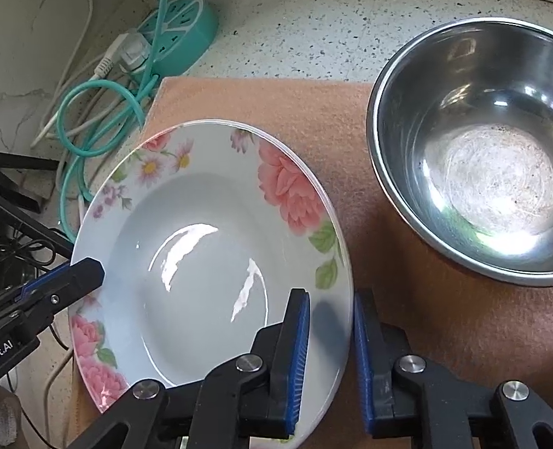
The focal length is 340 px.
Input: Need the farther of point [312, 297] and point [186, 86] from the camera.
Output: point [186, 86]
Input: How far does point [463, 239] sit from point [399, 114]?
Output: 59 mm
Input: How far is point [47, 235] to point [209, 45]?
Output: 240 mm
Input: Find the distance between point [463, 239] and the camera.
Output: 126 mm
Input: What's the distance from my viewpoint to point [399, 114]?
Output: 117 mm
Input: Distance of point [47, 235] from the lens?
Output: 259 mm
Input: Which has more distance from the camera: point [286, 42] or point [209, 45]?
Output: point [209, 45]
